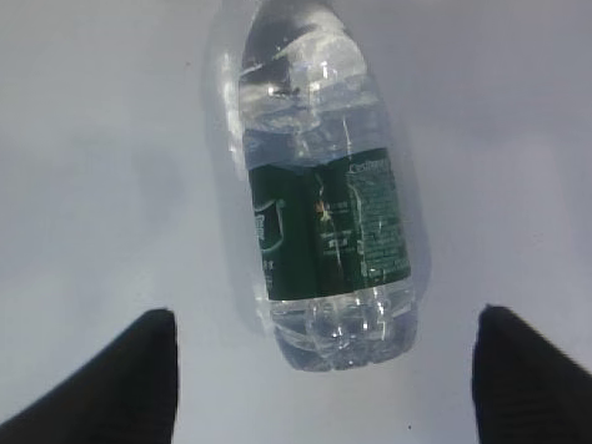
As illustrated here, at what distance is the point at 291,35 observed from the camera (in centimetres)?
23.7

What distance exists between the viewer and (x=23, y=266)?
0.951 ft

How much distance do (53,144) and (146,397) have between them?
0.215 metres

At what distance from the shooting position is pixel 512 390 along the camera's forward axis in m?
0.098

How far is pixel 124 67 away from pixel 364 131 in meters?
0.124

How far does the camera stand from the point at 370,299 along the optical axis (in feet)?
0.762

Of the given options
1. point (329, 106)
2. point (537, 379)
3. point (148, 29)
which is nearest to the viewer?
point (537, 379)

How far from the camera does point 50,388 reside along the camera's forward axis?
0.956 feet

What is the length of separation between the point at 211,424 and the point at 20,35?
201mm

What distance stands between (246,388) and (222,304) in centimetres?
4.0

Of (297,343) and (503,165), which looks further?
(503,165)

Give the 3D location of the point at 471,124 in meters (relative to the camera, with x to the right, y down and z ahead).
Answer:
(0.083, -0.046, 0.287)

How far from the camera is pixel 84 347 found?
291 mm

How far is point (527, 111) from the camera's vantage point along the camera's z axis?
287 mm

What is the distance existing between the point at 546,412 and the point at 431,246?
205 mm

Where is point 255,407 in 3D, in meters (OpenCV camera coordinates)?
(-0.019, 0.086, 0.291)

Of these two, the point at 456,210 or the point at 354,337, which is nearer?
the point at 354,337

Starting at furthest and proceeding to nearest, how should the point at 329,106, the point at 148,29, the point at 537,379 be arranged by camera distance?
the point at 148,29
the point at 329,106
the point at 537,379

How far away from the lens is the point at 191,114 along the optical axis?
11.33 inches

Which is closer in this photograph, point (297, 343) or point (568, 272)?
point (297, 343)

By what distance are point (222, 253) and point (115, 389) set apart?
0.653ft

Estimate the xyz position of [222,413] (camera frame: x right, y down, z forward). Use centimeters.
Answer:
(-3.4, 8.8, 29.1)

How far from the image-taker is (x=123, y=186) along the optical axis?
0.289m
